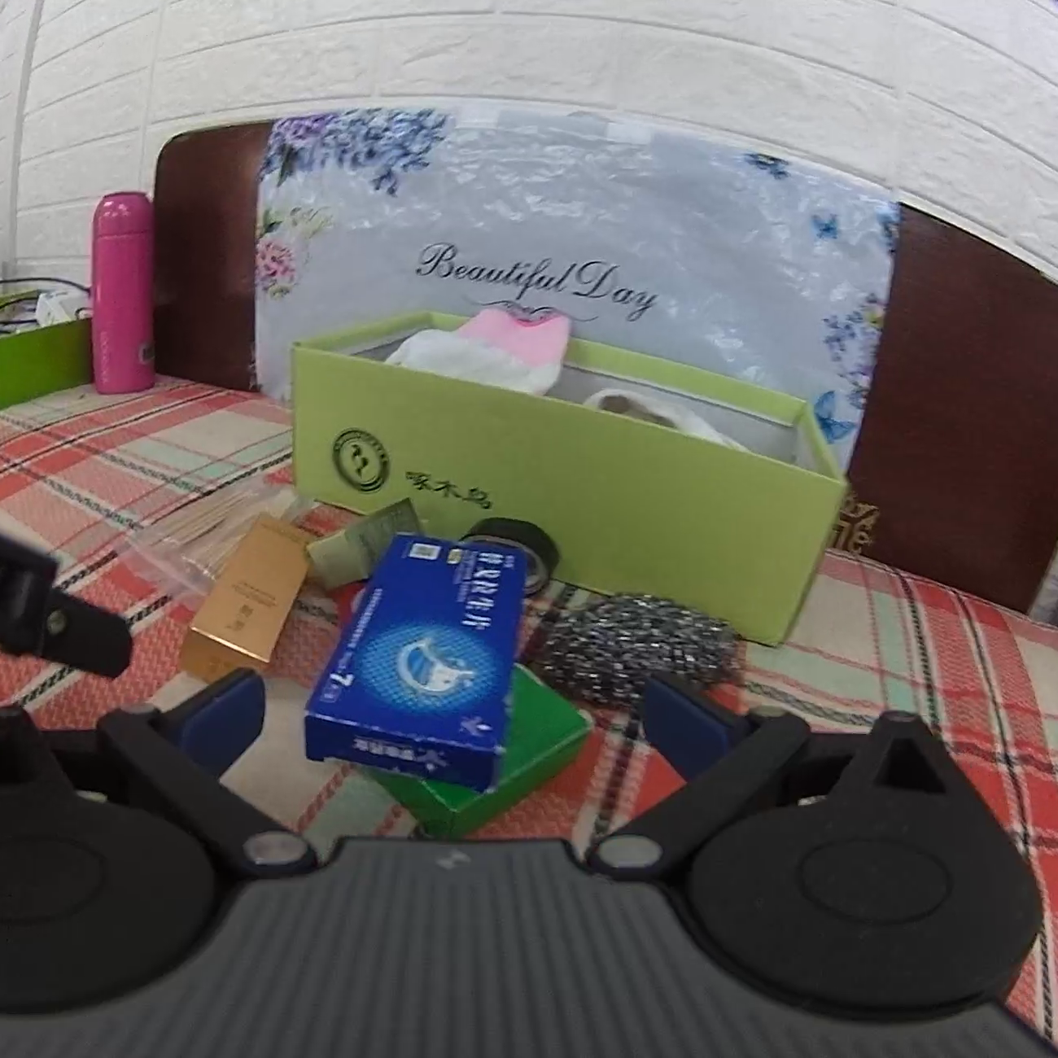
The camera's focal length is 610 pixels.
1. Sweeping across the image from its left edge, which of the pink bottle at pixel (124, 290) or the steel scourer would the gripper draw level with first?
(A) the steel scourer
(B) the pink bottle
(B) the pink bottle
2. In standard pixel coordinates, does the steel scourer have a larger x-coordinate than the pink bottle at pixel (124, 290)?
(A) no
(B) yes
(B) yes
